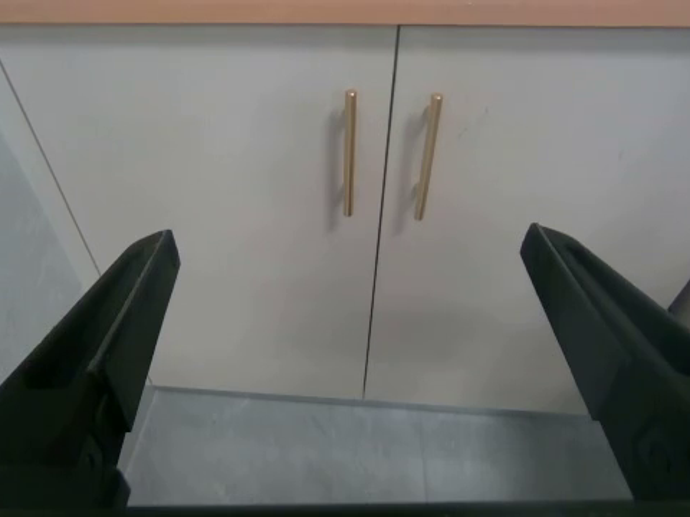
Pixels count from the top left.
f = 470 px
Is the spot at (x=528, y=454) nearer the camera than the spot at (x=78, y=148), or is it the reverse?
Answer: The spot at (x=78, y=148).
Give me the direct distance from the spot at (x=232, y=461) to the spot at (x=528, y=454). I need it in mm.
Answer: Approx. 561 millimeters.
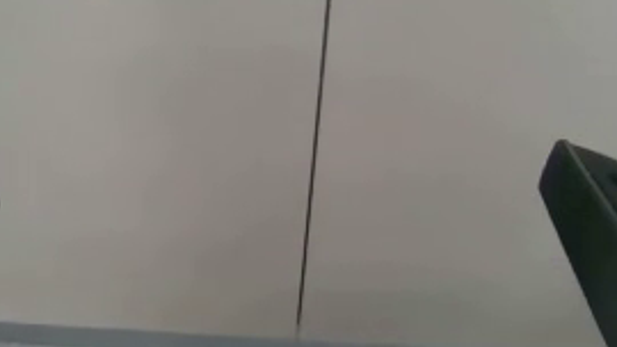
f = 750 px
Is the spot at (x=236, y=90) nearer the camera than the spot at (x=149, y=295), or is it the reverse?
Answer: The spot at (x=236, y=90).
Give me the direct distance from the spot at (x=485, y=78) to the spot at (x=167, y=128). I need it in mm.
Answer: Approx. 233 millimeters.
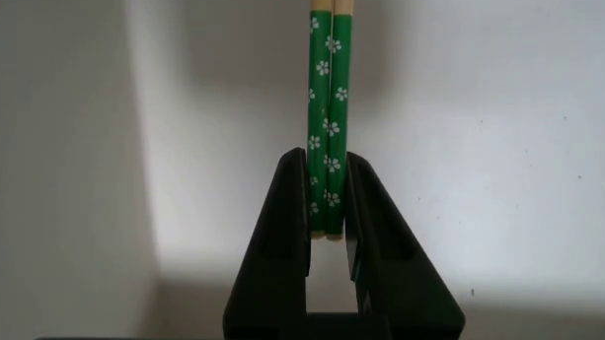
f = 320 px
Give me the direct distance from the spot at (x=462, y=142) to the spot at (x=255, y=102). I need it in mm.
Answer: Approx. 116 millimeters.
